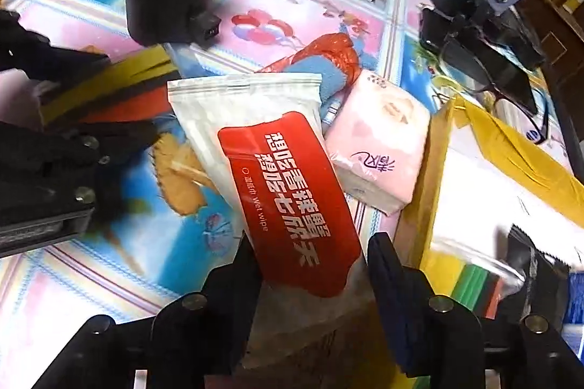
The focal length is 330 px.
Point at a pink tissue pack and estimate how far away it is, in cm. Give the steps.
Pixel: (376, 137)
Edge pixels: (334, 119), (420, 164)
Apparent size = √((420 - 334)² + (164 - 119)²) = 97 px
True size ≈ 5.5 cm
Distance = focal length × true size / apparent size = 330 × 5.5 / 97 = 18.7 cm
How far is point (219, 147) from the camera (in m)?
0.129
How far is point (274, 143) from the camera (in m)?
0.134
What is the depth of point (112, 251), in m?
0.126
